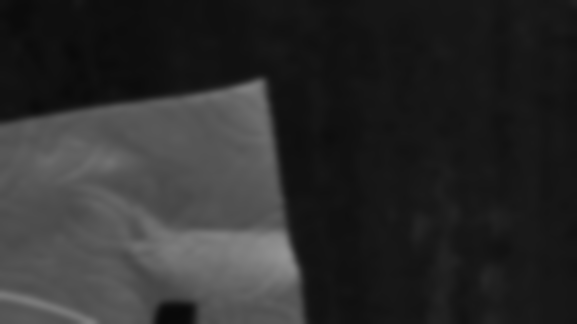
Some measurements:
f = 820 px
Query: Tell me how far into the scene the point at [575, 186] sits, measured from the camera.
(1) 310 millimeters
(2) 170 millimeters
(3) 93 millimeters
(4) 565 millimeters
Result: 1
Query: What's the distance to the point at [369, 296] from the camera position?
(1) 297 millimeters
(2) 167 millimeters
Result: 1
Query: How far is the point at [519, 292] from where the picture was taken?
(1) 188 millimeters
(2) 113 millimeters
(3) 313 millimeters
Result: 3
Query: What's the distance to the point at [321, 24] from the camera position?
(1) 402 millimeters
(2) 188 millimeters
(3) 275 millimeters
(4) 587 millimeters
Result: 3
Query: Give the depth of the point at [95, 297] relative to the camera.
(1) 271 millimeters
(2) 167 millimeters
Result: 1
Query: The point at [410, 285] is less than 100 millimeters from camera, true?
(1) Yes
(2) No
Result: 2
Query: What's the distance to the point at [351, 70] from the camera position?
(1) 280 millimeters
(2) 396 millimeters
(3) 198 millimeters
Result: 1
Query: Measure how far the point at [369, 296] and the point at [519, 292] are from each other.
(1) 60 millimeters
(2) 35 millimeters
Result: 1
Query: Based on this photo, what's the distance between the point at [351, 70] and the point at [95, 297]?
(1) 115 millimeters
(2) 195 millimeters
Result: 1
